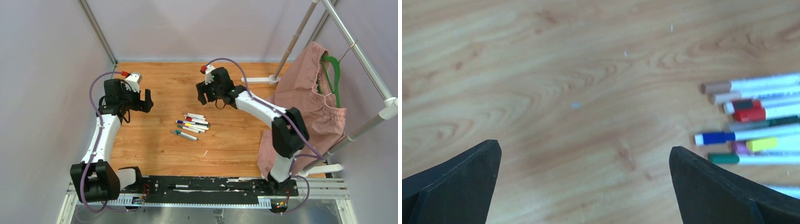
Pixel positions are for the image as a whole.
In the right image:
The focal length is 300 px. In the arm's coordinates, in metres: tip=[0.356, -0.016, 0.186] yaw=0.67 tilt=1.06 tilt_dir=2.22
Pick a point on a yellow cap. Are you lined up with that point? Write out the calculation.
Yellow cap: at (762, 144)
Going straight down, the gripper lands at: (577, 158)
Gap right in the picture ≈ 0.197 m
Gap up in the picture ≈ 0.019 m
Picture right, in the arm's axes = (cos(yaw), sin(yaw)) = (cos(0.67), sin(0.67)) = (0.784, 0.621)
Picture up, in the arm's axes = (-sin(yaw), cos(yaw)) = (-0.621, 0.784)
Move = gap right × picture right + gap up × picture up = 0.197 × (0.784, 0.621) + 0.019 × (-0.621, 0.784) = (0.143, 0.137) m
Target = tip + move = (0.356, -0.016) + (0.143, 0.137) = (0.499, 0.121) m
Distance to move = √(0.143² + 0.137²) = 0.198 m
Lined up (within 0.02 m)? 0.198 ≥ 0.02, so no
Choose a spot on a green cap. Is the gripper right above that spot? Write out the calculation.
Green cap: at (723, 159)
Going straight down, the gripper lands at: (577, 158)
Gap right in the picture ≈ 0.159 m
Gap up in the picture ≈ 0.003 m
Picture right, in the arm's axes = (cos(yaw), sin(yaw)) = (cos(0.67), sin(0.67)) = (0.784, 0.621)
Picture up, in the arm's axes = (-sin(yaw), cos(yaw)) = (-0.621, 0.784)
Move = gap right × picture right + gap up × picture up = 0.159 × (0.784, 0.621) + 0.003 × (-0.621, 0.784) = (0.123, 0.101) m
Target = tip + move = (0.356, -0.016) + (0.123, 0.101) = (0.479, 0.085) m
Distance to move = √(0.123² + 0.101²) = 0.159 m
Lined up (within 0.02 m)? 0.159 ≥ 0.02, so no
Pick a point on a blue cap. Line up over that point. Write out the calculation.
Blue cap: at (713, 138)
Going straight down, the gripper lands at: (577, 158)
Gap right in the picture ≈ 0.146 m
Gap up in the picture ≈ 0.025 m
Picture right, in the arm's axes = (cos(yaw), sin(yaw)) = (cos(0.67), sin(0.67)) = (0.784, 0.621)
Picture up, in the arm's axes = (-sin(yaw), cos(yaw)) = (-0.621, 0.784)
Move = gap right × picture right + gap up × picture up = 0.146 × (0.784, 0.621) + 0.025 × (-0.621, 0.784) = (0.099, 0.110) m
Target = tip + move = (0.356, -0.016) + (0.099, 0.110) = (0.455, 0.094) m
Distance to move = √(0.099² + 0.110²) = 0.148 m
Lined up already (within 0.02 m)? 0.148 ≥ 0.02, so no
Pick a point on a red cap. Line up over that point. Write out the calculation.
Red cap: at (750, 113)
Going straight down, the gripper lands at: (577, 158)
Gap right in the picture ≈ 0.188 m
Gap up in the picture ≈ 0.052 m
Picture right, in the arm's axes = (cos(yaw), sin(yaw)) = (cos(0.67), sin(0.67)) = (0.784, 0.621)
Picture up, in the arm's axes = (-sin(yaw), cos(yaw)) = (-0.621, 0.784)
Move = gap right × picture right + gap up × picture up = 0.188 × (0.784, 0.621) + 0.052 × (-0.621, 0.784) = (0.115, 0.158) m
Target = tip + move = (0.356, -0.016) + (0.115, 0.158) = (0.471, 0.142) m
Distance to move = √(0.115² + 0.158²) = 0.195 m
Lined up already (within 0.02 m)? 0.195 ≥ 0.02, so no
